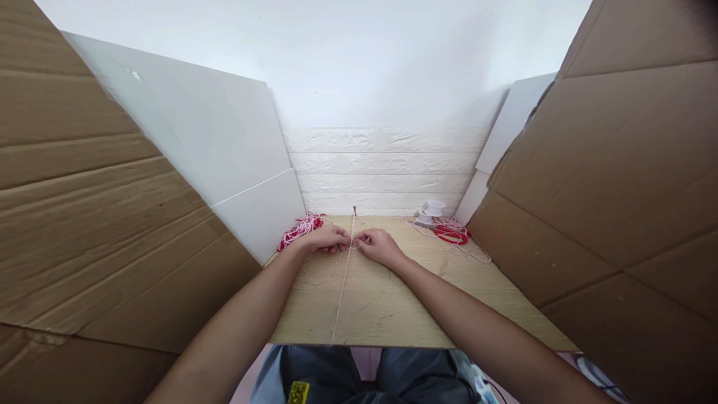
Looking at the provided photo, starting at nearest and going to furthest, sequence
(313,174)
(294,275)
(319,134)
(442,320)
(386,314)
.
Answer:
(442,320)
(386,314)
(294,275)
(319,134)
(313,174)

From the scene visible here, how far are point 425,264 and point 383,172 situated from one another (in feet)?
1.043

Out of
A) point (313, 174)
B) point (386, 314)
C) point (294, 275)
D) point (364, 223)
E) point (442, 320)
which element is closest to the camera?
point (442, 320)

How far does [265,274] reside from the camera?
0.306 metres

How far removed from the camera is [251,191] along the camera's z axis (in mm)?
418

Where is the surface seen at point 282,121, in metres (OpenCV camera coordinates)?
(-0.184, -0.245, 0.405)

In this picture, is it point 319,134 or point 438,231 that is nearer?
point 319,134

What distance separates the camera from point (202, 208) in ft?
0.803

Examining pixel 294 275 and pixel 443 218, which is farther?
pixel 443 218

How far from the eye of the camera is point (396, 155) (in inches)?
17.76

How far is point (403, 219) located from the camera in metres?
0.572

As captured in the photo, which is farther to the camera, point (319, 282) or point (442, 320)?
point (319, 282)

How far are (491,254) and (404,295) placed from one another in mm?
247

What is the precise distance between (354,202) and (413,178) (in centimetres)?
20.3

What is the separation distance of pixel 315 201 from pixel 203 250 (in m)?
0.335

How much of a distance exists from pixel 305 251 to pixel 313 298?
11.2cm

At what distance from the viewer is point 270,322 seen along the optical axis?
268 millimetres

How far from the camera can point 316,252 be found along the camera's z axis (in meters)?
0.437

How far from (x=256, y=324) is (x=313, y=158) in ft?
1.438

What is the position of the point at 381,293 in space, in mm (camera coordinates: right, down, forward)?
(34, 232, 337)

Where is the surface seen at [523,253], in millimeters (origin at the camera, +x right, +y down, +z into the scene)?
(304, 130, 335)

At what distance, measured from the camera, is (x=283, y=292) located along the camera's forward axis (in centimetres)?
31.0

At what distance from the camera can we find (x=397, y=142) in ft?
1.402
